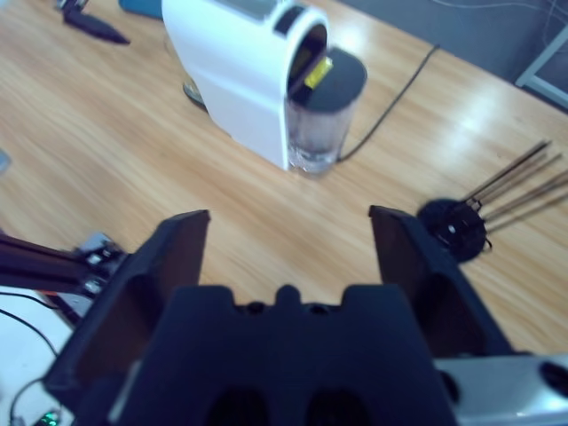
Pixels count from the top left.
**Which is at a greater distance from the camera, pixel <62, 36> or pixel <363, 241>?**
Pixel <62, 36> is farther.

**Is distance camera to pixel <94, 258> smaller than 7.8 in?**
No

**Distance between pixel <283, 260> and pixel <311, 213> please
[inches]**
My estimate is 3.6 in.

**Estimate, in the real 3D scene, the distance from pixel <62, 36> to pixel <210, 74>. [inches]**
Somewhere around 20.9 in.

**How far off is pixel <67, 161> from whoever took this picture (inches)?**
I'd estimate 19.1 in.

